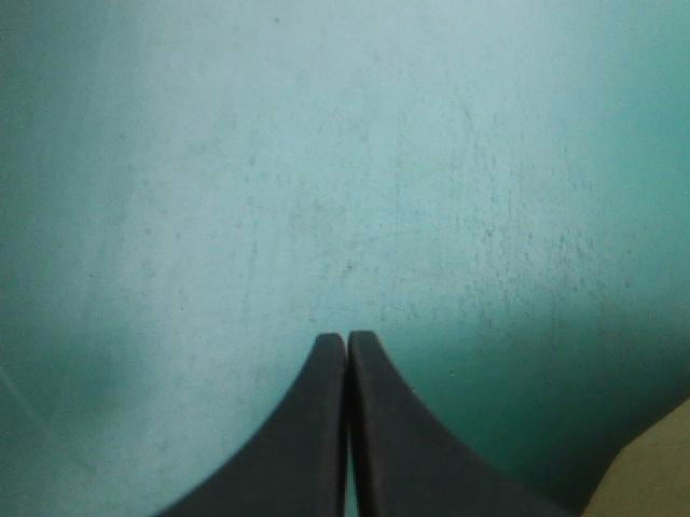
What's the camera's distance to pixel <355, 232>? Answer: It's 29.9 cm away.
How far off is pixel <429, 317> from the spot located at <325, 163>? Answer: Around 10.9 cm.
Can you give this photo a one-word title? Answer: Scuffed
How far is the spot located at <325, 163> from me, looking through this camera? Answer: That's 29.8 cm.
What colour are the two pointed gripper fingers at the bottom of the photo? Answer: They are a very dark grey, close to black.
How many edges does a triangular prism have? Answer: Nine edges
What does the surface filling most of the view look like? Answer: It is a plain teal surface with scattered dark scuffs and streaks.
